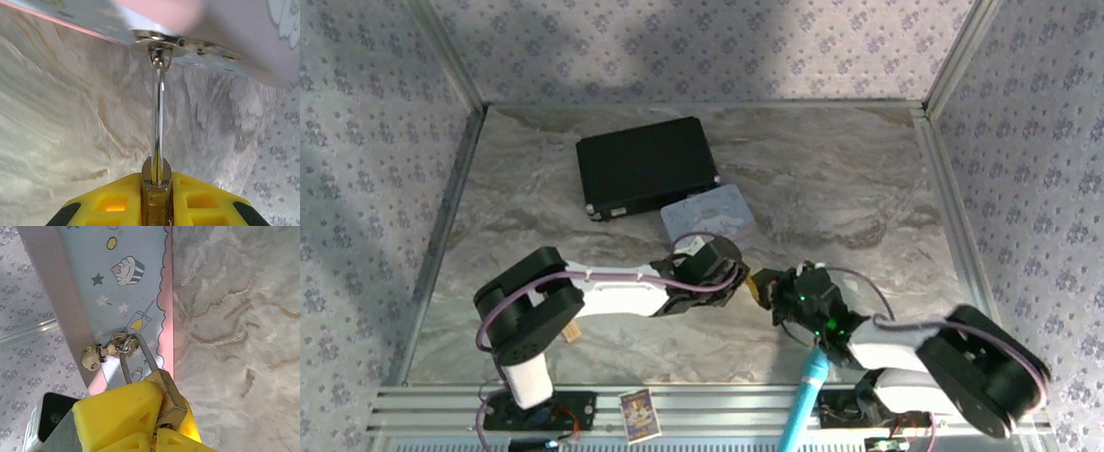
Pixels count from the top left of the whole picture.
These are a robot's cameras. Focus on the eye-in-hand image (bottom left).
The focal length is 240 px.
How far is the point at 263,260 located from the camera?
0.293 ft

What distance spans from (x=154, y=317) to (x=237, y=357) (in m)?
0.066

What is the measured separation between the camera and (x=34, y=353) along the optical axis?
812 millimetres

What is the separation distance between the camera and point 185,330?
0.167m

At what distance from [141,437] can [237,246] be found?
8.1 cm

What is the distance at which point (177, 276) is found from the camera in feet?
0.488

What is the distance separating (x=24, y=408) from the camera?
0.727 m

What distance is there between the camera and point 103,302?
0.145 metres

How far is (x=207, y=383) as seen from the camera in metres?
0.167

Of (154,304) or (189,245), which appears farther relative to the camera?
(154,304)

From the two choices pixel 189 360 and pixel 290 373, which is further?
pixel 189 360

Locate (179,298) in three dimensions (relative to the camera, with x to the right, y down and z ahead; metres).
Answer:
(0.019, -0.026, 0.158)

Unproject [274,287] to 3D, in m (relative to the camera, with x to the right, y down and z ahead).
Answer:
(0.045, -0.019, 0.089)

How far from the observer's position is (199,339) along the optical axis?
0.153 metres

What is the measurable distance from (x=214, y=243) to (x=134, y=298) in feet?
0.198

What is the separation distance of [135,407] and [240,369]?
63 millimetres

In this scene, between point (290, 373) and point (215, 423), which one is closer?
point (290, 373)

